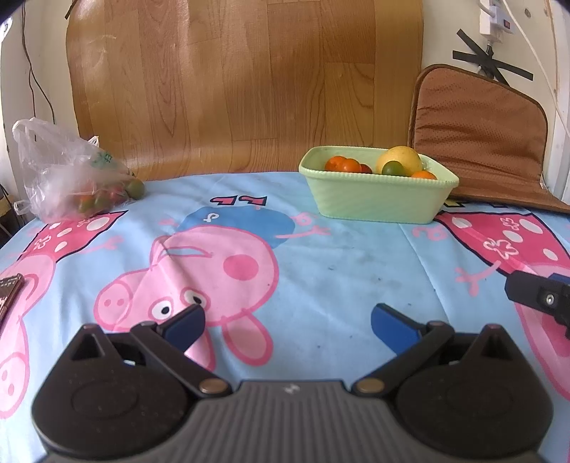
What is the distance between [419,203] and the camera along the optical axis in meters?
0.242

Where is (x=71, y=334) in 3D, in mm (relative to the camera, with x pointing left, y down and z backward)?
(166, 68, -141)

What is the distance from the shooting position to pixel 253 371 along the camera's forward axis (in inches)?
5.21

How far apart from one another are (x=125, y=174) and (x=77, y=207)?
102mm

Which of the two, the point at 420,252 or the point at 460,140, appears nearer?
the point at 420,252

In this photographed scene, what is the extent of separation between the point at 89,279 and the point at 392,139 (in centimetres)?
51.1

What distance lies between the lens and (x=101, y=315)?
6.41 inches

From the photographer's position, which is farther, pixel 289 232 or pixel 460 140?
pixel 460 140

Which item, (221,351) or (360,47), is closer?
(221,351)

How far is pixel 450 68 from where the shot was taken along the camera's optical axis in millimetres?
341

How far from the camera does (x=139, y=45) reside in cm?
35.0

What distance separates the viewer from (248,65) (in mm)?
380

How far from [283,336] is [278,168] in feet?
1.221

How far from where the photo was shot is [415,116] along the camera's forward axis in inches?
16.03

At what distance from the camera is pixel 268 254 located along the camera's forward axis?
22.5cm

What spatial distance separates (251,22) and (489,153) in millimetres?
517

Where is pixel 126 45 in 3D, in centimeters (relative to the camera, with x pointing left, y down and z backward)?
(33.7, -40.7, -34.6)
